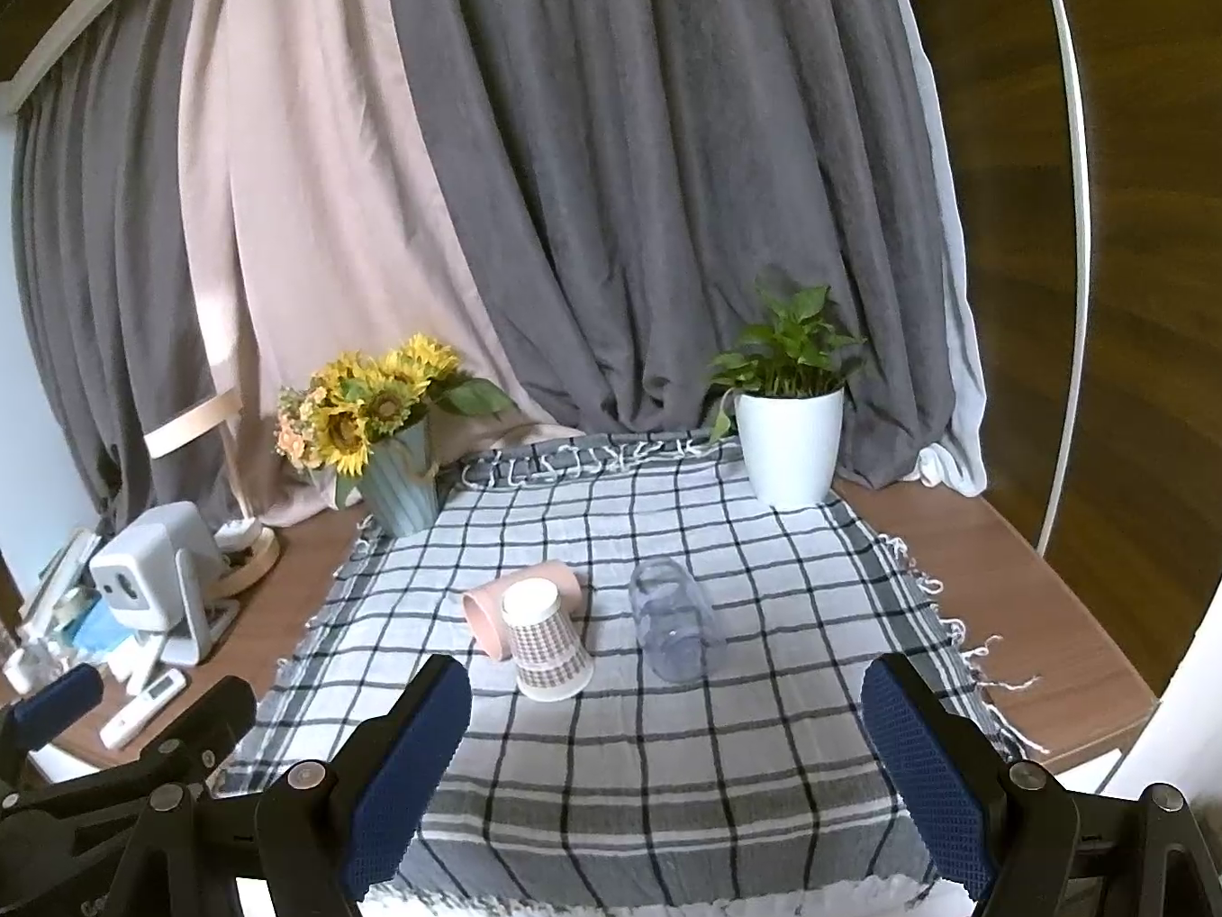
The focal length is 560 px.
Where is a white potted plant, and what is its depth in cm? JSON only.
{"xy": [790, 371], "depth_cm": 65.7}
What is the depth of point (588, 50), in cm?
55.1
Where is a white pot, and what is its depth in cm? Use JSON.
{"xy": [790, 437], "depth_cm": 64.6}
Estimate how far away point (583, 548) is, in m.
0.68
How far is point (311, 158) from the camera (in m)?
0.57
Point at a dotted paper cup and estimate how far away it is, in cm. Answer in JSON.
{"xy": [555, 668], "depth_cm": 45.3}
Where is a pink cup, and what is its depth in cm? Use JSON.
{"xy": [479, 603], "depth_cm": 48.4}
